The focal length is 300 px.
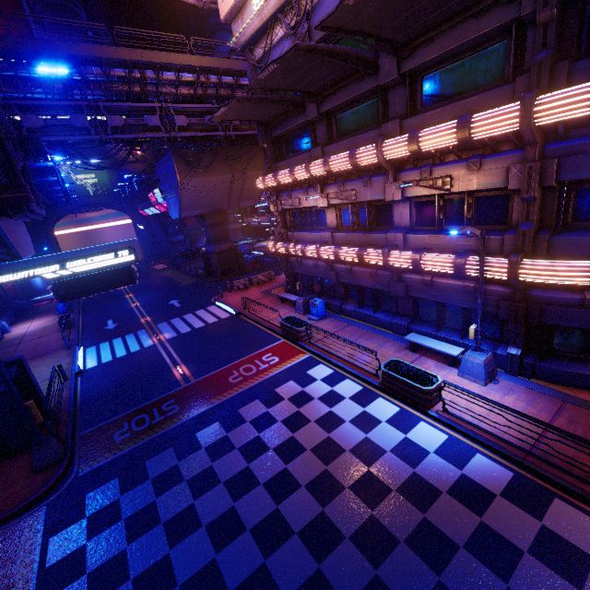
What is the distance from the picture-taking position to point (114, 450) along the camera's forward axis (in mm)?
11281

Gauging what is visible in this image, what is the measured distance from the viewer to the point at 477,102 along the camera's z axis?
9.94 metres

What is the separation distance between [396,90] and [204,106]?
1952cm

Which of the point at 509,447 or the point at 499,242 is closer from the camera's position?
the point at 509,447

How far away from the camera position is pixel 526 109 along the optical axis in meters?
8.38

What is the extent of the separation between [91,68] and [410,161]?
902 inches

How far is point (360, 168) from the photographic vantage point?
551 inches

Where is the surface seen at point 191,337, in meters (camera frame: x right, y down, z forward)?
(-7.09, 2.93, 20.17)

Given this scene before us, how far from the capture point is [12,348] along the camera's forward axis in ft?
76.1

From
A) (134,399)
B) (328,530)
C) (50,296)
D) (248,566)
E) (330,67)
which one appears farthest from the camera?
(50,296)

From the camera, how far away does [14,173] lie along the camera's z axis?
9922 millimetres

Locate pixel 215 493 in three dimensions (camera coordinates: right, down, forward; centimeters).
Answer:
(-241, 601, 892)

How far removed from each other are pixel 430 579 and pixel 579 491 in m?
4.40

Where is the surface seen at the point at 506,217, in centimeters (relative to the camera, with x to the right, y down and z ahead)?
(779, -287, 1087)

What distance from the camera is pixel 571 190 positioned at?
914 centimetres

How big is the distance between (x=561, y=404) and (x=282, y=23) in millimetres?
20434

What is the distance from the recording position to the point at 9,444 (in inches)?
451

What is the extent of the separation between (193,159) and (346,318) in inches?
799

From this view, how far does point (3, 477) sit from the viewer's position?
10.6 meters

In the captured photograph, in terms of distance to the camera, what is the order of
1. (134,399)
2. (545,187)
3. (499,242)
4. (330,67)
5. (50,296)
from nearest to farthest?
(545,187)
(499,242)
(330,67)
(134,399)
(50,296)

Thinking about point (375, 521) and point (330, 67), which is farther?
point (330, 67)

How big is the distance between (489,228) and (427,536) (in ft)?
33.7

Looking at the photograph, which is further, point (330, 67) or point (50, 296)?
point (50, 296)
